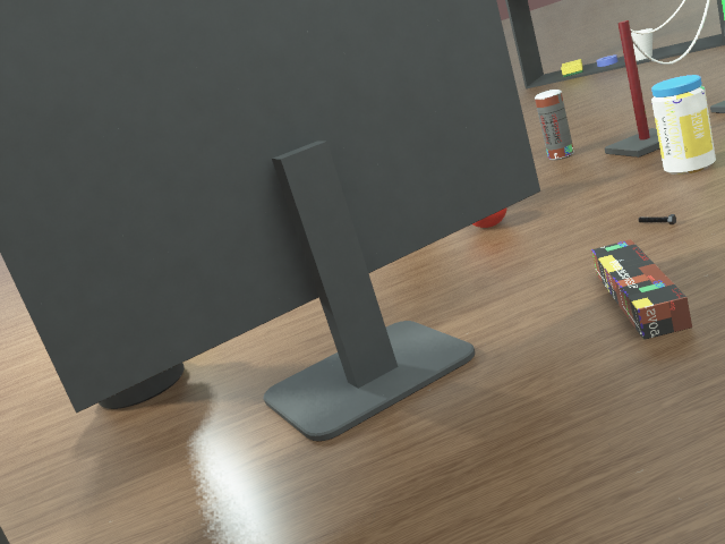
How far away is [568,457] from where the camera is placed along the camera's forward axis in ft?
2.16

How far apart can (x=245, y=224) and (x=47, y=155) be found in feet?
0.66

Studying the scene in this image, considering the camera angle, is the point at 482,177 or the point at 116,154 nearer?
the point at 116,154

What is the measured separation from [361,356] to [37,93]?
42.2cm

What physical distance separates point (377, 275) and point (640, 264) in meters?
0.46

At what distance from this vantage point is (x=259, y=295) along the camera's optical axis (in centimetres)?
82.7

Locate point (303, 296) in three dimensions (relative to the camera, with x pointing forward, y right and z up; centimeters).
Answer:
(85.2, -6.5, -2.7)

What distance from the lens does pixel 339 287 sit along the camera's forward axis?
0.84 metres

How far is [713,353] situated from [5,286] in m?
1.84

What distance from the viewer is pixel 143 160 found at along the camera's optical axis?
2.460 feet

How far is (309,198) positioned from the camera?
2.655 ft

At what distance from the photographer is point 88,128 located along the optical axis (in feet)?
2.37

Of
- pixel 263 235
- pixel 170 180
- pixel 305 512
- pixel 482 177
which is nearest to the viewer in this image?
pixel 305 512

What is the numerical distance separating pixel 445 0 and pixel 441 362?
0.41m

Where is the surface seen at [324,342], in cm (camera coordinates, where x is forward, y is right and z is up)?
(105.0, -5.1, -9.6)

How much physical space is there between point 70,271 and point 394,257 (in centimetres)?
35.4

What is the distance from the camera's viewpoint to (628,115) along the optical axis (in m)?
1.76

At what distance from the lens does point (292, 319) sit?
3.847 feet

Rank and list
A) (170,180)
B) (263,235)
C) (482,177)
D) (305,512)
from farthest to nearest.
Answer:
(482,177) > (263,235) > (170,180) > (305,512)

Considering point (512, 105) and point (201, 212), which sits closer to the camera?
point (201, 212)

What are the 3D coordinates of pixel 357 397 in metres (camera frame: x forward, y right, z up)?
(0.852, -0.006, -0.137)

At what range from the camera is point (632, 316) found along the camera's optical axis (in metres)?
0.83

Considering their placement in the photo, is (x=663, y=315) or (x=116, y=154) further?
(x=663, y=315)
